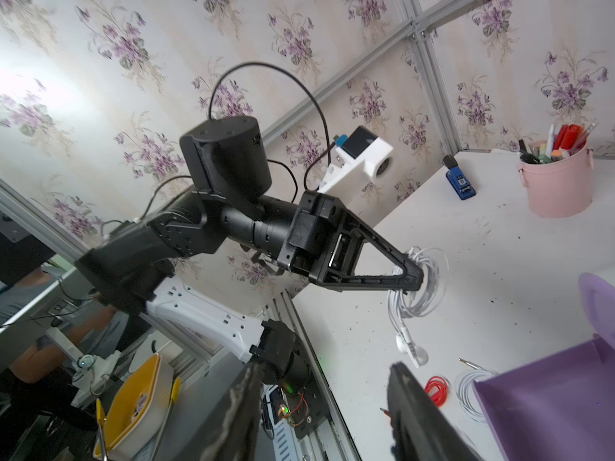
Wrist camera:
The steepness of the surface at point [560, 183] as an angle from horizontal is 89°.
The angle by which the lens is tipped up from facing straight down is 65°.
